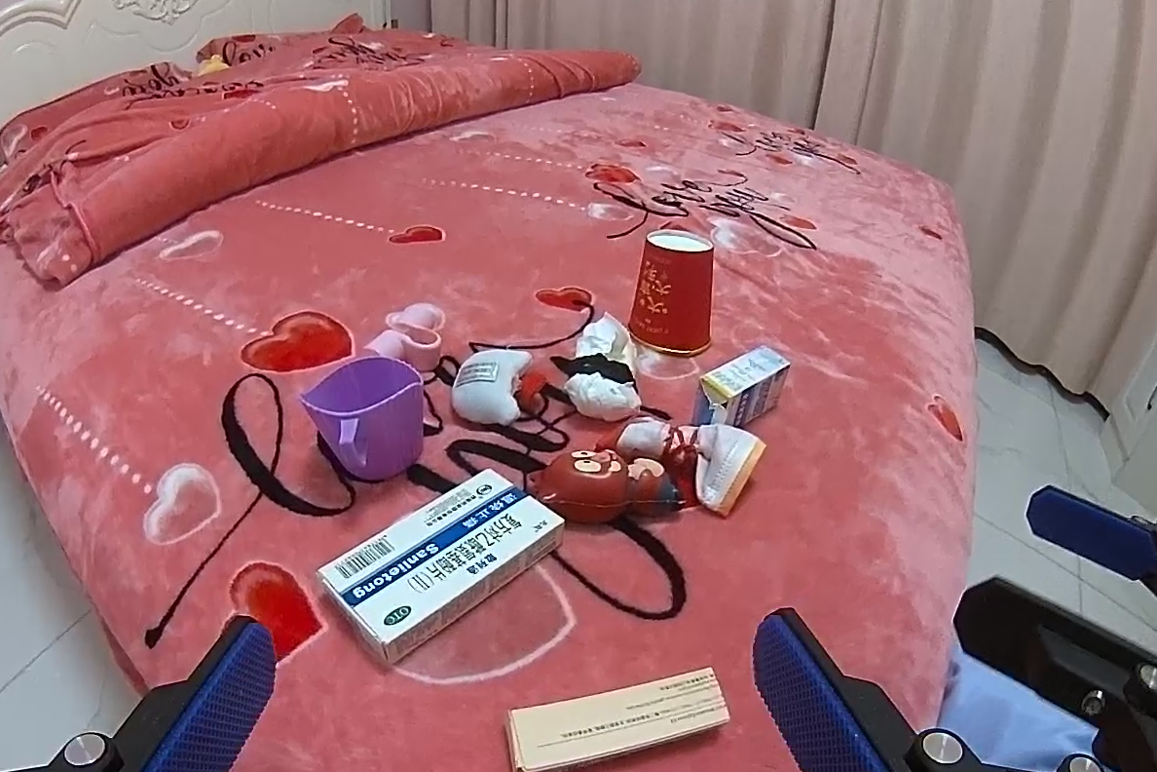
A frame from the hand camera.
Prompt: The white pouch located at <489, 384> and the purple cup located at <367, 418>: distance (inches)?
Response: Close to 4.1 in.

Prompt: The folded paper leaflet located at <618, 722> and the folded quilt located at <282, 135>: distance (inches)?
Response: Close to 35.5 in.

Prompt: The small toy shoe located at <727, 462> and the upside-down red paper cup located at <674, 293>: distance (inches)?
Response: Close to 6.0 in.

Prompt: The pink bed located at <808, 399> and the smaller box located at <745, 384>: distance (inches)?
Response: Close to 3.6 in.

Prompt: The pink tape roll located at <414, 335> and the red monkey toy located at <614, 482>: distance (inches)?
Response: Close to 7.9 in.

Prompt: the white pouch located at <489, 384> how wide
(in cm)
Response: About 4.1 cm.

